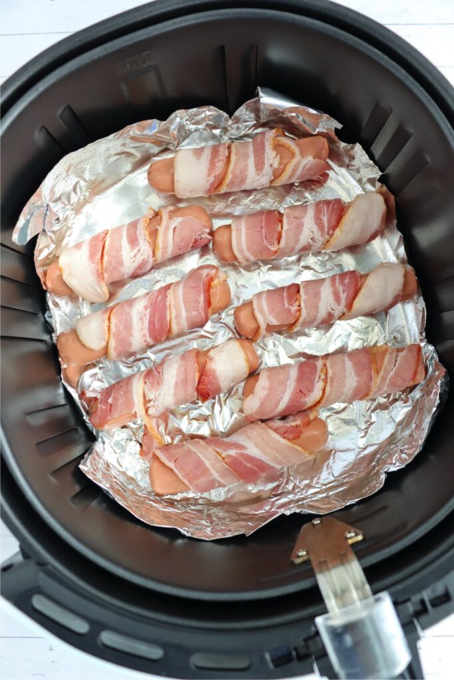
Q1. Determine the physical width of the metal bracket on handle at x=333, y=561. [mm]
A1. 40 millimeters

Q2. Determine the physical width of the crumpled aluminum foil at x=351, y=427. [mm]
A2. 284 millimeters

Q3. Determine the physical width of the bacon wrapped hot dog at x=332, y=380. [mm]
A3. 30 millimeters

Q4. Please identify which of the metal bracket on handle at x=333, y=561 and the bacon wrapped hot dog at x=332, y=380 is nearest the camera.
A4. The metal bracket on handle

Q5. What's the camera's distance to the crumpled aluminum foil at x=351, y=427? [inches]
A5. 20.3 inches

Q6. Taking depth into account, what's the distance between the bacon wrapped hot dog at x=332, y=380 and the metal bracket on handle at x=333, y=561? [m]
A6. 0.122 meters

